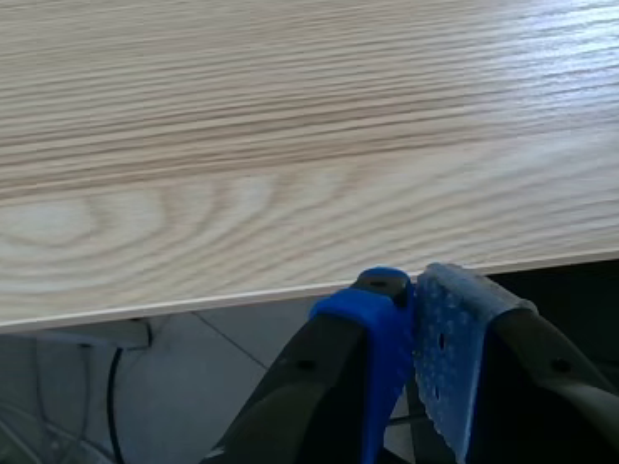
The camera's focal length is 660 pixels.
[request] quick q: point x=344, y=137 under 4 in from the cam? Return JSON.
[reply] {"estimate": false}
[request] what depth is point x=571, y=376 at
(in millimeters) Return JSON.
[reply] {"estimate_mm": 85}
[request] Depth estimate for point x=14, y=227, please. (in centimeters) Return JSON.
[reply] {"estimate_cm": 19.7}
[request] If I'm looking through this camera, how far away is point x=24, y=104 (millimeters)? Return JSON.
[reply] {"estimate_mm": 205}
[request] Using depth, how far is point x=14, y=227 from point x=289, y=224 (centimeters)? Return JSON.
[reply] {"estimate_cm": 8.0}
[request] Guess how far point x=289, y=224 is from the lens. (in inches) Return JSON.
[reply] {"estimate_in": 7.4}
